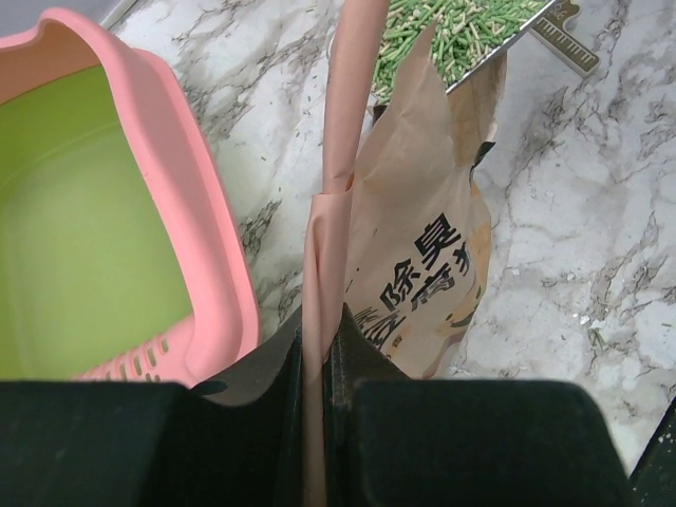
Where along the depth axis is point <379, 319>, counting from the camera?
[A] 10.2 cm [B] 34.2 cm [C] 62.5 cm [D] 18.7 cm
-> D
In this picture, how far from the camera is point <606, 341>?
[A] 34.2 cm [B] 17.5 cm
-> A
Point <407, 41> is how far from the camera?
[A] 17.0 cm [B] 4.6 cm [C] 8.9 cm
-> A
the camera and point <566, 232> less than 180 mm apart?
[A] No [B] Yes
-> A
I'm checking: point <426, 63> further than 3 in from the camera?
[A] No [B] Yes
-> B
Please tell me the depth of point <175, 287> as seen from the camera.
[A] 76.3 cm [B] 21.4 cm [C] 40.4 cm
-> C
